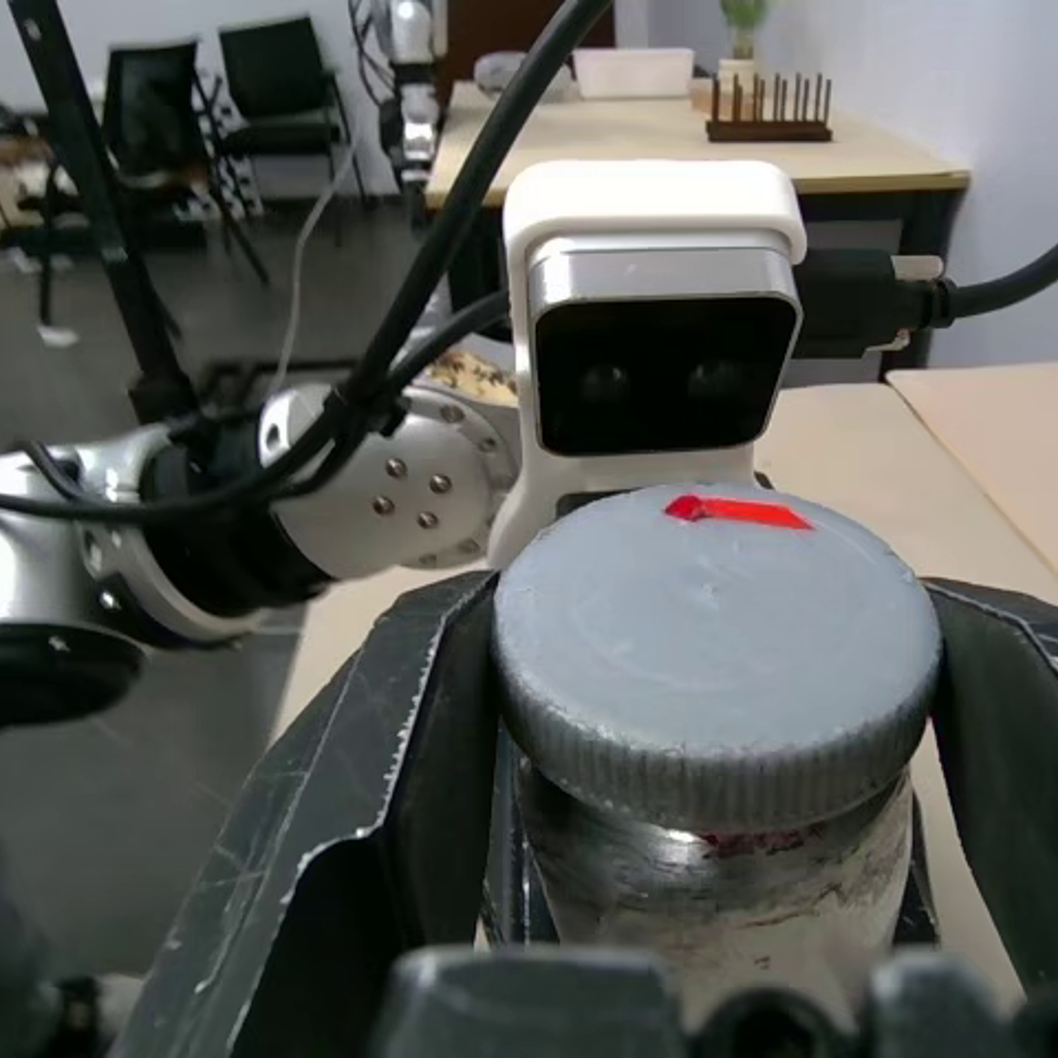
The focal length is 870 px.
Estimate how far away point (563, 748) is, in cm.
7.9
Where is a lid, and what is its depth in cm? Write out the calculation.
Pixel: (719, 651)
Opposite edges: (497, 657), (937, 657)
Span in the image = 937 - 497 = 440 px
Actual span ≈ 4.3 cm
Distance = focal length · actual span / span in the image = 870 · 4.3 / 440 = 8.5 cm
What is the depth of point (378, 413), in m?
0.175
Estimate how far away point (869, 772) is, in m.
0.079
